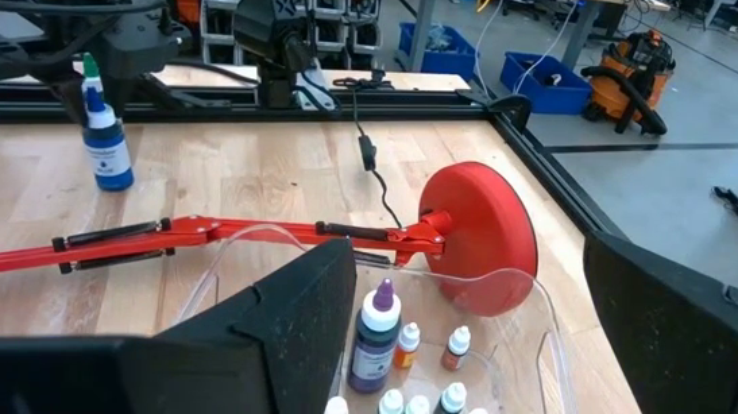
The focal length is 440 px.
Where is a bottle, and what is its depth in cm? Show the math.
Location: (378, 318)
Edge pixels: (357, 333), (396, 339)
Size in pixels = √((396 − 357)² + (339 − 333)²) = 39 px
Actual size ≈ 2.9 cm
Depth = focal length × actual size / size in pixels = 440 × 2.9 / 39 = 32.7 cm
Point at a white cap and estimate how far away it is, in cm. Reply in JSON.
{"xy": [459, 339], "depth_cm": 38.2}
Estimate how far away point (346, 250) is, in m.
0.093
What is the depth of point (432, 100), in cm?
78.8
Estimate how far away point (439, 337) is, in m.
0.418
